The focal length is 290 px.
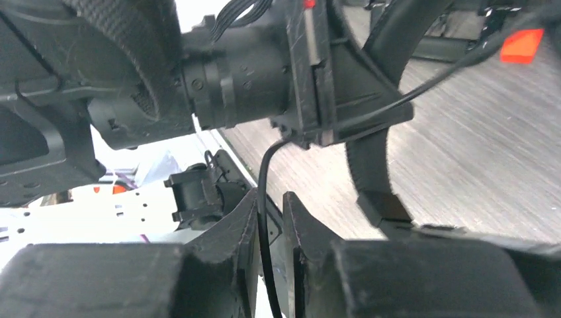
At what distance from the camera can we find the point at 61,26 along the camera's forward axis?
0.09 meters

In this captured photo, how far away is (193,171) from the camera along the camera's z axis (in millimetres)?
410

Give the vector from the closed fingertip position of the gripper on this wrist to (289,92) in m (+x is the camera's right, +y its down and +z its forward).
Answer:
(0.010, -0.059, 0.017)

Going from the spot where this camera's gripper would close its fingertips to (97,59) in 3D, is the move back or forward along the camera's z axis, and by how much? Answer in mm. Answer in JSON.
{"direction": "back", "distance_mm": 46}

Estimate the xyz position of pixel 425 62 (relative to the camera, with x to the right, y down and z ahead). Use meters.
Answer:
(0.181, -0.121, 0.346)

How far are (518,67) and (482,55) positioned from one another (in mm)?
38

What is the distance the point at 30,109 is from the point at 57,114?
0.050ft

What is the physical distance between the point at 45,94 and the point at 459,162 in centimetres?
36.6

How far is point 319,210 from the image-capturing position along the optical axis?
1.394 feet

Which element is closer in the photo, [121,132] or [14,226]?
[121,132]

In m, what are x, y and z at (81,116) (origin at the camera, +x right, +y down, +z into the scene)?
(-0.101, -0.024, 0.146)

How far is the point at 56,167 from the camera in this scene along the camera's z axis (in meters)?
0.13

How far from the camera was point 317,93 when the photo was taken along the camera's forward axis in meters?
0.17

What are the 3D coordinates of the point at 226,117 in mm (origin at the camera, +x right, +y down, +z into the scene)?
(-29, -26, 164)

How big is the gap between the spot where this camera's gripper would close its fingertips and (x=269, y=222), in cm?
32.4

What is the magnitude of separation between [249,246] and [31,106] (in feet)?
0.34

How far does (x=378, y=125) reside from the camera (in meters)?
0.20

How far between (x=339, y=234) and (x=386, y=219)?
0.24 meters

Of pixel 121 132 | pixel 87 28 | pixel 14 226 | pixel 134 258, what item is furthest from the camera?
pixel 14 226

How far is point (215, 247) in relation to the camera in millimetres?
76

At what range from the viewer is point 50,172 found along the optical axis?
0.14m

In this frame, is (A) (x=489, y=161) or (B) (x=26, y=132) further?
(A) (x=489, y=161)

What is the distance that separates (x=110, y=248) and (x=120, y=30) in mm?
84

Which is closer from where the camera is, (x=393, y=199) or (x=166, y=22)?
(x=166, y=22)

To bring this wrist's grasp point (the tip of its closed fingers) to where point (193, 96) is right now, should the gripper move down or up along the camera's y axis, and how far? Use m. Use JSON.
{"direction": "up", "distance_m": 0.053}

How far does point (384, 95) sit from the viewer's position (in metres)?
0.20

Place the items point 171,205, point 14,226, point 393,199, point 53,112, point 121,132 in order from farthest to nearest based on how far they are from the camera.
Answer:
point 171,205, point 14,226, point 393,199, point 121,132, point 53,112
